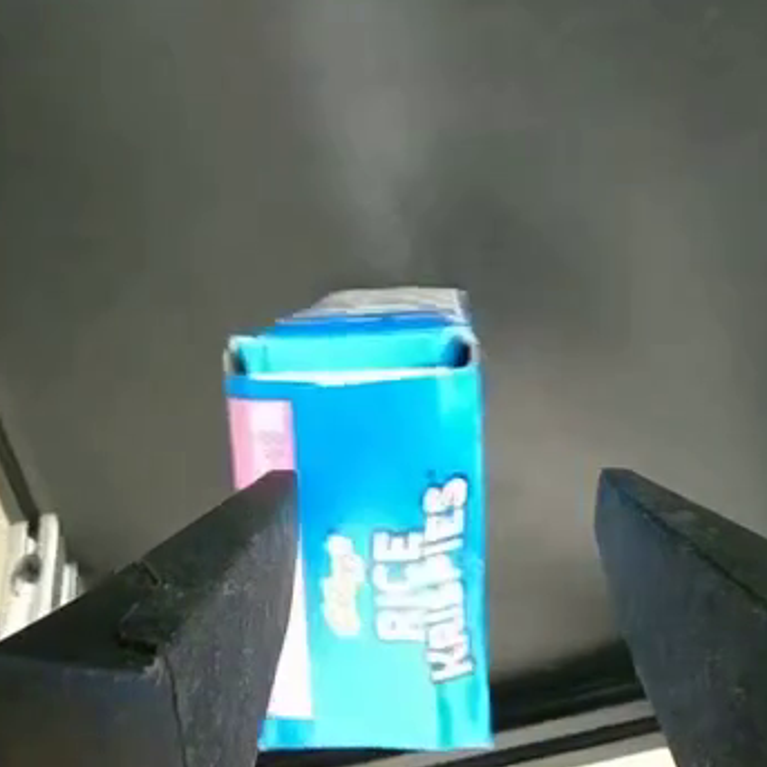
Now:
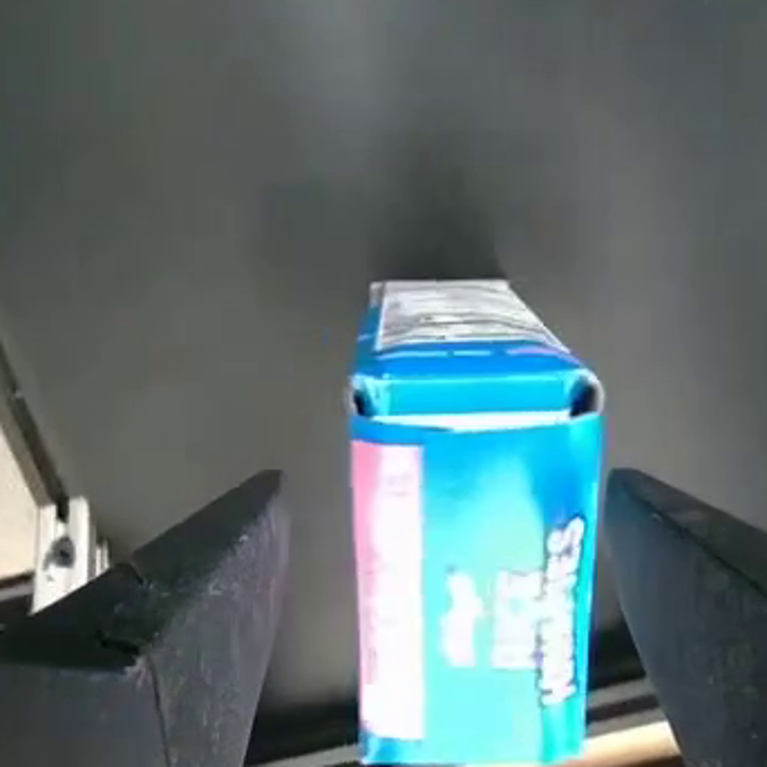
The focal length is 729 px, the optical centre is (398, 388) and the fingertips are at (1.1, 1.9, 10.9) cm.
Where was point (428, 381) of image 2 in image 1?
[301, 339]
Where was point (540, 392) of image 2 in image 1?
[412, 348]
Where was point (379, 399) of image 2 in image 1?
[252, 357]
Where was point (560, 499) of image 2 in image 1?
[435, 456]
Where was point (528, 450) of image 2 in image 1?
[397, 404]
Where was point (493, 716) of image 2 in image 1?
[385, 693]
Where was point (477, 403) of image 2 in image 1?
[350, 360]
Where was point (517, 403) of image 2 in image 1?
[391, 360]
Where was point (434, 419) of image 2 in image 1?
[305, 375]
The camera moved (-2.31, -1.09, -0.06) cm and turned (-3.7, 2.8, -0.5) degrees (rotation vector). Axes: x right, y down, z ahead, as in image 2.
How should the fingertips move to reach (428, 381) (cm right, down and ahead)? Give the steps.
Same point in image 1: (301, 339)
Lens distortion: small
With the camera's turn undone = (301, 339) rotated by (3.7, -2.8, 0.5) degrees = (264, 290)
Disparity in x = 264 - 428 = -164 px
Pixels from centre = 264 - 398 = -134 px
Depth = (focal length * move right - pixels from centre * move ahead) / disparity = (729 * (-2.31) - (-134) * (-0.06)) / (-164) = (-1683.99 - 8.04) / (-164) = -1692.03 / (-164) = 10.3 cm
Right of the camera = (x - centre x) * depth / focal length = (428 - 398) * 10.3 / 729 = 0.4 cm
Down from the camera = (y - centre y) * depth / focal length = (381 - 388) * 10.3 / 729 = -0.1 cm
Offset = (right, down, depth) - fingertips = (0.4, -0.1, 10.3) - (1.1, 1.9, 10.9) = (-0.7, -2.0, -0.6) cm
Between the fingers? no
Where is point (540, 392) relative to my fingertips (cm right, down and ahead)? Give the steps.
Same point in image 1: (412, 348)
Lens distortion: small
With the camera's turn undone = (412, 348) rotated by (3.7, -2.8, 0.5) degrees = (377, 300)
Disparity in x = 377 - 540 = -163 px
Pixels from centre = 377 - 398 = -21 px
Depth = (focal length * move right - pixels from centre * move ahead) / disparity = (729 * (-2.31) - (-21) * (-0.06)) / (-163) = (-1683.99 - 1.26) / (-163) = -1685.25 / (-163) = 10.3 cm
Right of the camera = (x - centre x) * depth / focal length = (540 - 398) * 10.3 / 729 = 2.0 cm
Down from the camera = (y - centre y) * depth / focal length = (392 - 388) * 10.3 / 729 = 0.1 cm
Offset = (right, down, depth) - fingertips = (2.0, 0.1, 10.3) - (1.1, 1.9, 10.9) = (0.9, -1.8, -0.6) cm
Between the fingers? no
